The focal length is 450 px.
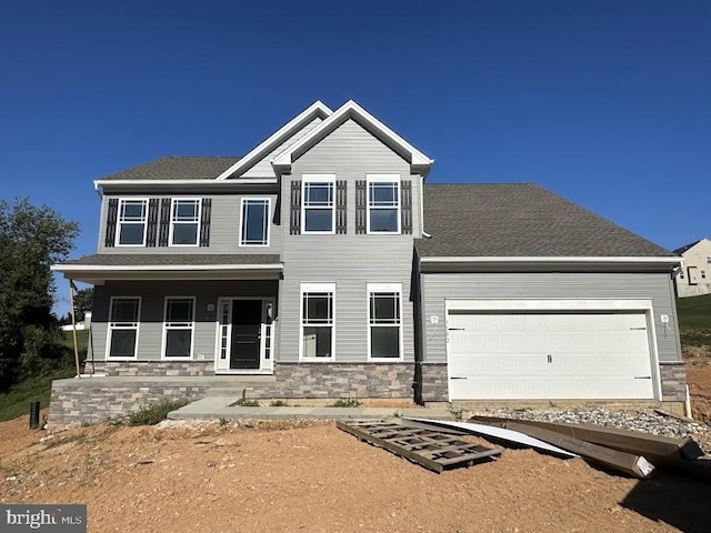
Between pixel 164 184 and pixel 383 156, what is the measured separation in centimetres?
670

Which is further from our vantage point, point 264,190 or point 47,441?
point 264,190

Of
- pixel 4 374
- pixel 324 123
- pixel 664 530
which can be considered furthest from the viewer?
pixel 4 374

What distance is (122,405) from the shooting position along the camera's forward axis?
11.3 m

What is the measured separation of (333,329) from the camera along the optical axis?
11602 mm

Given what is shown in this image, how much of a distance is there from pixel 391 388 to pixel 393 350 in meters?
0.93

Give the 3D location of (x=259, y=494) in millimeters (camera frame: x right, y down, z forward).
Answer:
(-1079, 2565, 5078)

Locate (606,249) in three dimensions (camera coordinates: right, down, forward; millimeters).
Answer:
(6260, -430, 11297)

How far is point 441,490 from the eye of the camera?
5129 millimetres

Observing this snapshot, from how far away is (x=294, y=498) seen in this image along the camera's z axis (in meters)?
4.96

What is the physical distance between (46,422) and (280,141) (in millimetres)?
10311

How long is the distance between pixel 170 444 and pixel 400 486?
4.39 meters

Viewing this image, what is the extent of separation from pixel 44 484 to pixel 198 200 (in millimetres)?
9073

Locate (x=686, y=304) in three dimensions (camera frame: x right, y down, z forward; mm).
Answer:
(27028, 3134, 36969)

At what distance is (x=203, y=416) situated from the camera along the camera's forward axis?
9062mm

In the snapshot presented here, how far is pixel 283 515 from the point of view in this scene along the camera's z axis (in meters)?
4.54

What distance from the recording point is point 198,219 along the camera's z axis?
13.8 m

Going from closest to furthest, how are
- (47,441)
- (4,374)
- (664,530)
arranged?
(664,530), (47,441), (4,374)

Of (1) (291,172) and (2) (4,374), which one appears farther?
(2) (4,374)

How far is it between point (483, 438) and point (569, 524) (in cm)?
282

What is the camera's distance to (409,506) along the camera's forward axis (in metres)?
4.70

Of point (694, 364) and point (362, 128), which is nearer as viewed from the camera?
point (362, 128)

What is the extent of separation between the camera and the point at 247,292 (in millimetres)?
13336
